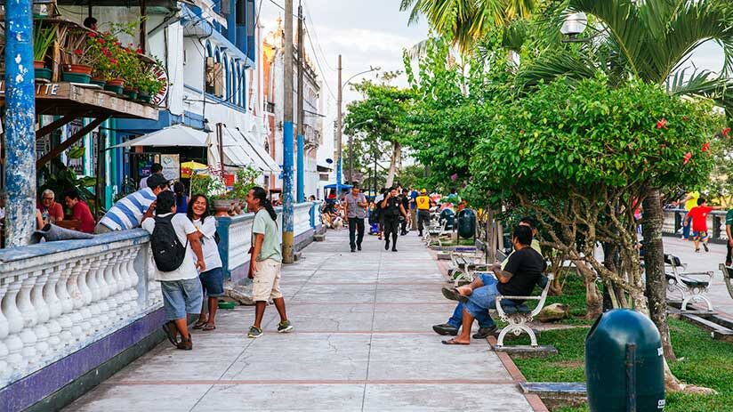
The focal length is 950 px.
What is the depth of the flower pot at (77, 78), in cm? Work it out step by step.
Opposite edges: (61, 76), (90, 79)
Actual size: about 34.3 cm
Size in the image = sqrt((90 - 61)^2 + (79 - 76)^2) = 29 px
Distance = focal length * actual size / size in the image = 950 * 34.3 / 29 = 1123.6 cm
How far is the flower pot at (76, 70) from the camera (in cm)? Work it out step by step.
Opposite edges: (64, 67), (91, 70)
Actual size: about 33.0 cm
Size in the image = sqrt((91 - 64)^2 + (70 - 67)^2) = 27 px
Distance = focal length * actual size / size in the image = 950 * 33.0 / 27 = 1161.1 cm
